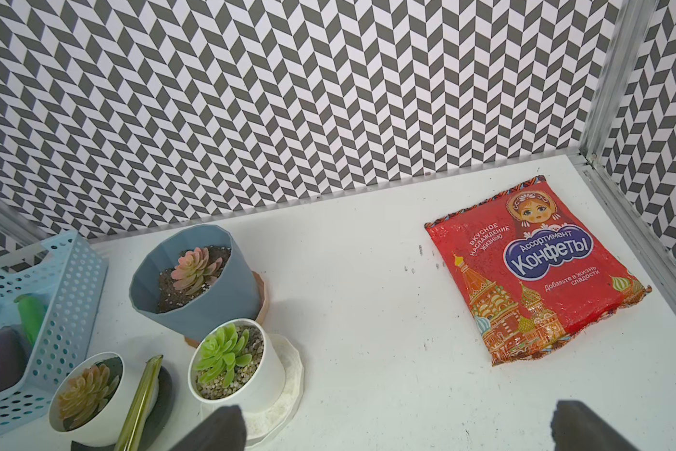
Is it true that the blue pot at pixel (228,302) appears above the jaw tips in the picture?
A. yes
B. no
A

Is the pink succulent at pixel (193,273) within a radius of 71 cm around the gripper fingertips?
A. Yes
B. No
A

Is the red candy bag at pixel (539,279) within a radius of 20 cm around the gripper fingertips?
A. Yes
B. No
B

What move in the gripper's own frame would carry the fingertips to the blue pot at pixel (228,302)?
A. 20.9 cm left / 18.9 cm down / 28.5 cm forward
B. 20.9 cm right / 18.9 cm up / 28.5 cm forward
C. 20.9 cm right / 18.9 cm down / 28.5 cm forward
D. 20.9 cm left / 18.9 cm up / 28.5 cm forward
A

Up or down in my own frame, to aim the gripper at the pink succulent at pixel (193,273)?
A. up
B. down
B

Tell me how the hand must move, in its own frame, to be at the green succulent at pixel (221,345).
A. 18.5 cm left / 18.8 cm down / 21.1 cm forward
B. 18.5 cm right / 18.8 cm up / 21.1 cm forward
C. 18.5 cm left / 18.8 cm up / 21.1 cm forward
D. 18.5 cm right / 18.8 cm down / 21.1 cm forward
A

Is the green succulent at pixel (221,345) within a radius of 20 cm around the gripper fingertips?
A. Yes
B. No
B

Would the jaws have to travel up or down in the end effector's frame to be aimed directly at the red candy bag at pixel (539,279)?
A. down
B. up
A

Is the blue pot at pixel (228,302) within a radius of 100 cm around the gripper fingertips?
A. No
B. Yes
B

